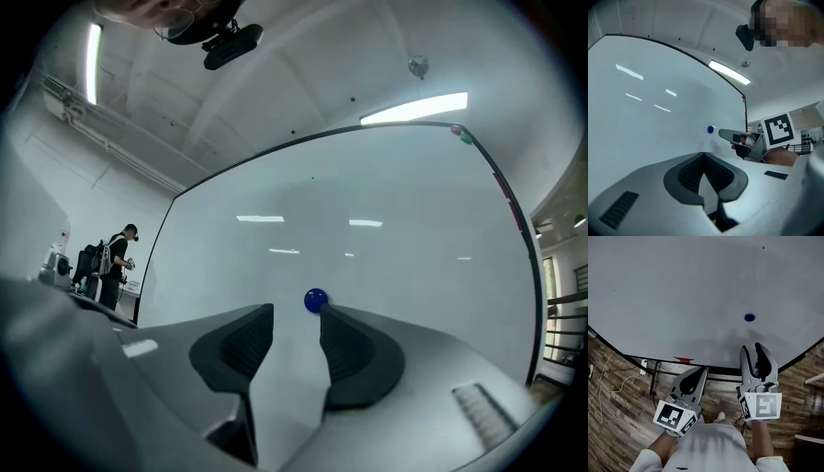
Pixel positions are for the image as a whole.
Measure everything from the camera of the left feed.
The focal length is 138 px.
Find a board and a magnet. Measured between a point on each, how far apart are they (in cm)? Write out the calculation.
Board: pixel (367, 248), depth ≈ 16.2 cm
Magnet: pixel (316, 300), depth ≈ 15.6 cm
Difference in the image plane ≈ 9.0 cm
Depth difference = 16.2 − 15.6 = 0.6 cm
Total distance = √(difference in the image plane² + depth difference²) = √(9.0² + 0.6²) = 9.0 cm
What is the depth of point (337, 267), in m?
0.169
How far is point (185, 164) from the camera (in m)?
2.261
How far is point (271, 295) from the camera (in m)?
0.188
